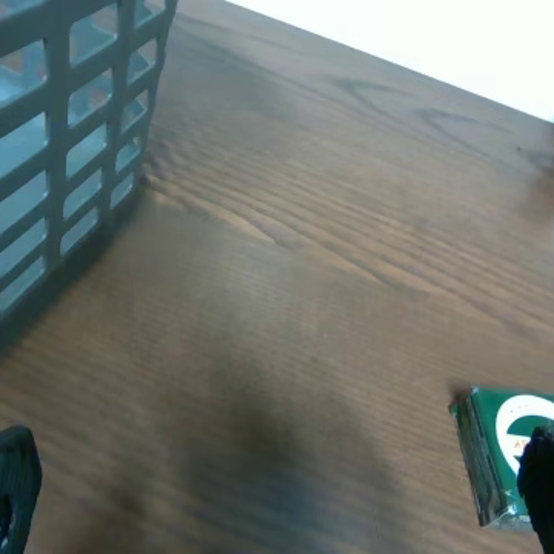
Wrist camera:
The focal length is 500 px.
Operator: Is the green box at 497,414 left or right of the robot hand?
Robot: right
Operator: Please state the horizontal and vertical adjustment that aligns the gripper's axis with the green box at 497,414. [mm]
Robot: 109 millimetres right, then 97 millimetres down
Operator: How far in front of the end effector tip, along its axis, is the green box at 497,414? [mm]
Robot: 121 millimetres
